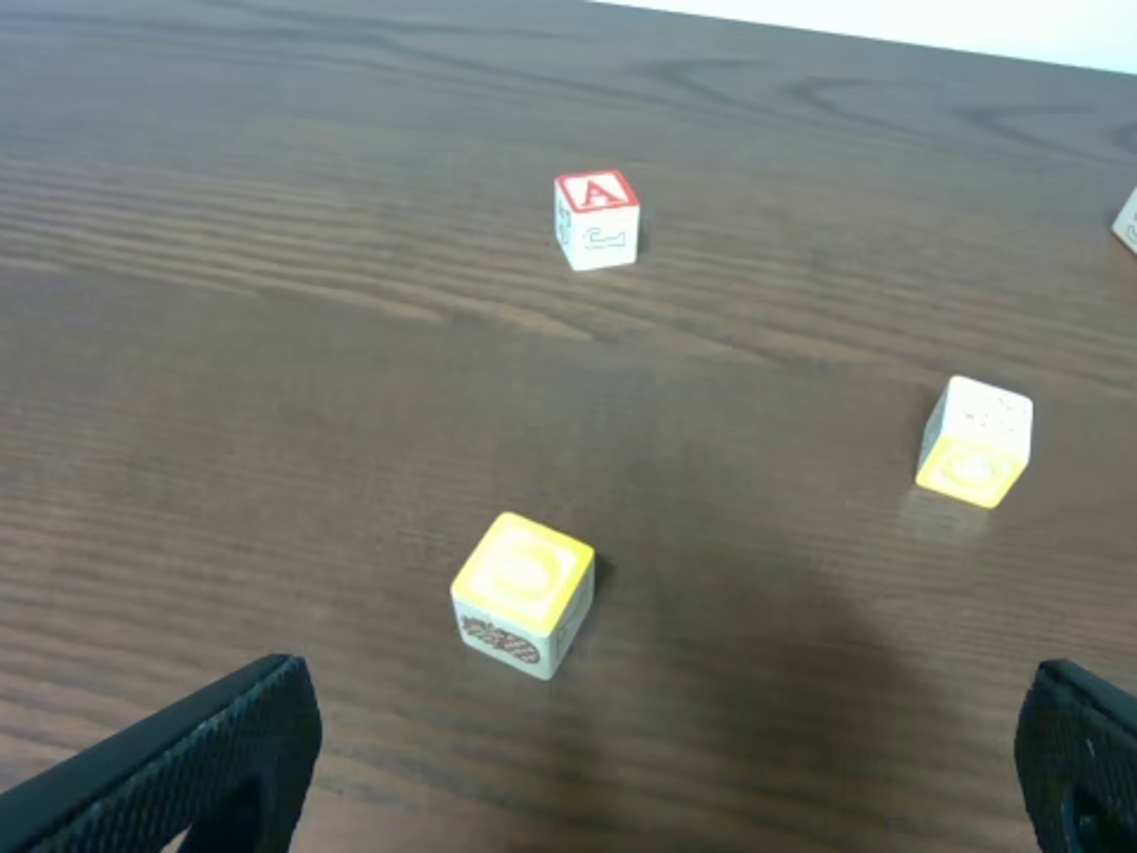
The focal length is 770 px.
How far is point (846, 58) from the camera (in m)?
0.52
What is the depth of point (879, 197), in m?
0.41
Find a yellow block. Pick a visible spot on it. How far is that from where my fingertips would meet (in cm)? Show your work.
Where the fingertips would meet: at (653, 700), depth ~ 9.5 cm
Yellow block: at (527, 567), depth ~ 20.9 cm
Ahead = object depth - fingertip depth = 20.9 - 9.5 = 11.4 cm
Right of the fingertips ~ -3.6 cm
Down from the fingertips ~ 0.4 cm
Straight-line distance = sqrt(ahead**2 + right**2 + down**2) = sqrt(11.4**2 + (-3.6)**2 + 0.4**2) = 12.0 cm
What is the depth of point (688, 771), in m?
0.21
